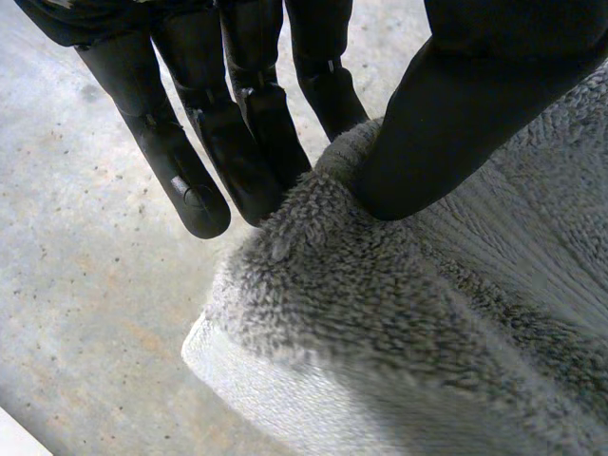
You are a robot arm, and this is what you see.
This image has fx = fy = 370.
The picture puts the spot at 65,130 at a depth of 30.6 inches.
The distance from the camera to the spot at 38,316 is 26.1 inches.
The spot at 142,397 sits 24.7 inches from the camera.
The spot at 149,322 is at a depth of 26.1 inches.
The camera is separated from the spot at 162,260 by 27.3 inches.
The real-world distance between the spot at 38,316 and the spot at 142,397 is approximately 9.6 inches.
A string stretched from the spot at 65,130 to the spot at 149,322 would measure 17.8 inches.
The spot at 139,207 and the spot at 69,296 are 8.0 inches apart.
